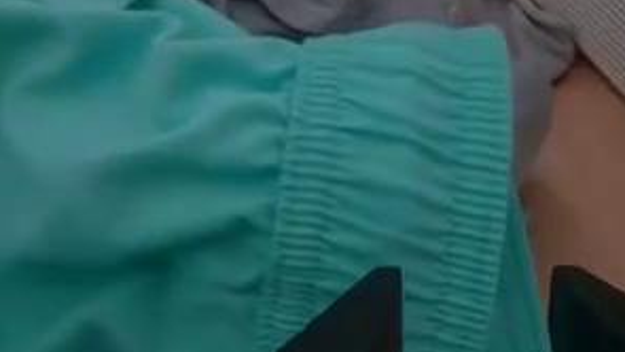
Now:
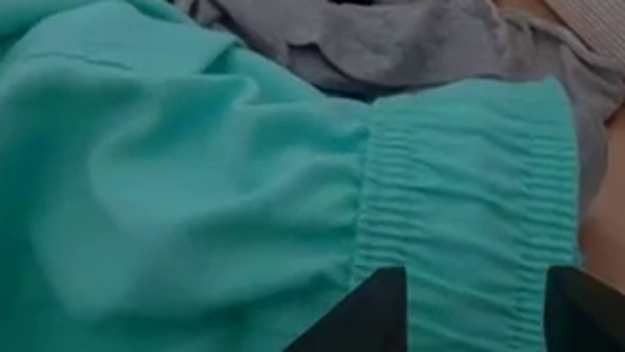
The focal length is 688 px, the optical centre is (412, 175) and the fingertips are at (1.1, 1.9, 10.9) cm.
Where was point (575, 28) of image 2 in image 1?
out of view
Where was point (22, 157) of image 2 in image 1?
out of view
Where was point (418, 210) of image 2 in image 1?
[345, 152]
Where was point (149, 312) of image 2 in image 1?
[63, 259]
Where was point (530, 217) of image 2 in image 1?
[462, 161]
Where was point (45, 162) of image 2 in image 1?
out of view
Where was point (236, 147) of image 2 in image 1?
[156, 84]
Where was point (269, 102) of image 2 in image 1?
[192, 38]
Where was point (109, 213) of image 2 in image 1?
[19, 152]
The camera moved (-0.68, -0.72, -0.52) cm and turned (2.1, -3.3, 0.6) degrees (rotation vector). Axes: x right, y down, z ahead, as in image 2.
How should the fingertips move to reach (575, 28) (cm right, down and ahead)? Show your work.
Match in image 1: out of view, so can't triangulate
Depth ≈ 33.4 cm
Right of the camera = (x - centre x) × depth / focal length = (575 - 412) × 33.4 / 688 = 7.9 cm
Down from the camera = (y - centre y) × depth / focal length = (28 - 175) × 33.4 / 688 = -7.1 cm
Offset = (right, down, depth) - fingertips = (7.9, -7.1, 33.4) - (1.1, 1.9, 10.9) = (6.8, -9.0, 22.5) cm
Between the fingers? no
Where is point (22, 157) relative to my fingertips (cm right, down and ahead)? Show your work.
Match in image 1: out of view, so can't triangulate
Depth ≈ 16.9 cm
Right of the camera = (x - centre x) × depth / focal length = (22 - 412) × 16.9 / 688 = -9.6 cm
Down from the camera = (y - centre y) × depth / focal length = (157 - 175) × 16.9 / 688 = -0.4 cm
Offset = (right, down, depth) - fingertips = (-9.6, -0.4, 16.9) - (1.1, 1.9, 10.9) = (-10.7, -2.3, 6.0) cm
Between the fingers? no
